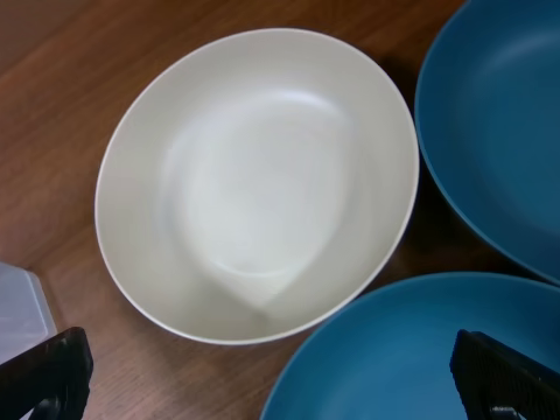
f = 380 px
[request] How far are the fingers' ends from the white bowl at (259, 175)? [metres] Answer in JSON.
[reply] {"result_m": 0.191}
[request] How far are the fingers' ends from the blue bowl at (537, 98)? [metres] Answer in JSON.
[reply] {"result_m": 0.247}
